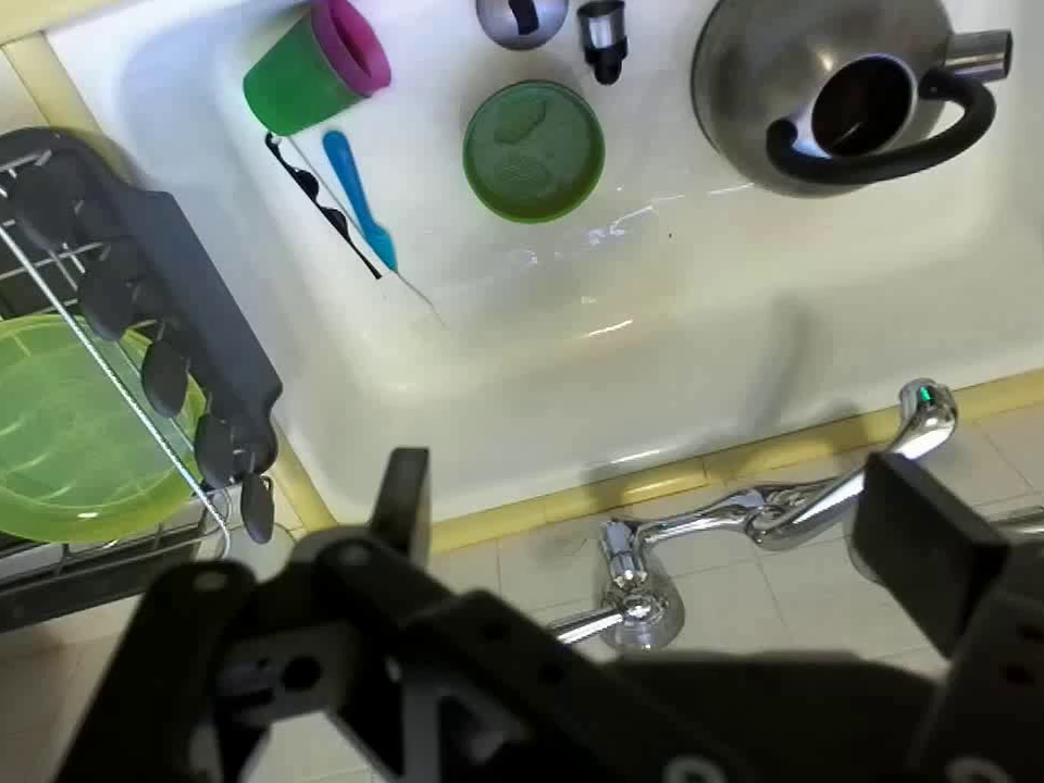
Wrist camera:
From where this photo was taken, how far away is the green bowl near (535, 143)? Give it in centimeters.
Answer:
67.2 cm
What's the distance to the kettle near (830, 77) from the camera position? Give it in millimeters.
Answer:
567 mm
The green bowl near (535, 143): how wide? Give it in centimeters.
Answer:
11.9 cm
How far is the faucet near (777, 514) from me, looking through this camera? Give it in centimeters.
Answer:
53.8 cm
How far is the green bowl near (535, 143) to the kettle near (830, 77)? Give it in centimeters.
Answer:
22.9 cm
